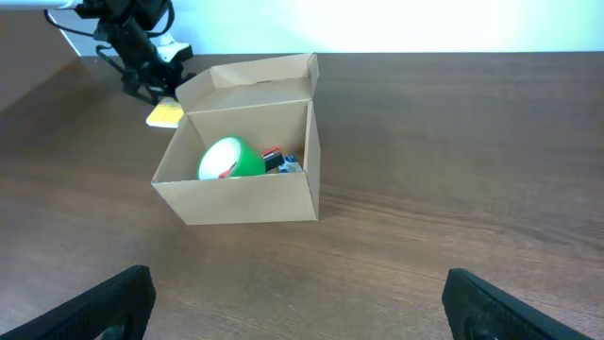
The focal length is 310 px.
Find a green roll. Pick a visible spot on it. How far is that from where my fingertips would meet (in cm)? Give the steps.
Where the fingertips would meet: at (298, 281), depth ≈ 9.5 cm
Green roll: at (229, 154), depth ≈ 41.9 cm
Forward = object depth - fingertip depth = 41.9 - 9.5 = 32.4 cm
Right of the fingertips ≈ -9.5 cm
Down from the fingertips ≈ -5.5 cm
Distance = √(forward² + right² + down²) = √(32.4² + (-9.5)² + (-5.5)²) = 34.2 cm
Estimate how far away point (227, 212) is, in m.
0.411
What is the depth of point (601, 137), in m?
0.421
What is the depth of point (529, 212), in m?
0.366
